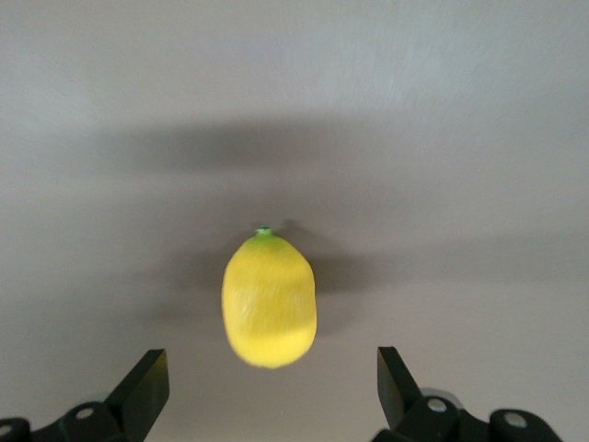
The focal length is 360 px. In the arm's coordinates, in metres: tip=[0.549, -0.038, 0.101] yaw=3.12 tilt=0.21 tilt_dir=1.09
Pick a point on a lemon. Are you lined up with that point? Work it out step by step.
Lemon: at (270, 300)
Going straight down, the gripper lands at: (285, 296)
Offset right in the image ≈ -0.010 m
Offset up in the image ≈ -0.001 m
Image right, in the arm's axes = (cos(yaw), sin(yaw)) = (cos(3.12), sin(3.12)) = (-1.000, 0.022)
Image up, in the arm's axes = (-sin(yaw), cos(yaw)) = (-0.022, -1.000)
Move = offset right × image right + offset up × image up = -0.010 × (-1.000, 0.022) + (-0.001) × (-0.022, -1.000) = (0.010, 0.001) m
Goal = tip + move = (0.549, -0.038) + (0.010, 0.001) = (0.559, -0.037) m
Distance to move = √(0.010² + 0.001²) = 0.010 m
Lined up (within 0.02 m)? 0.010 < 0.02, so yes
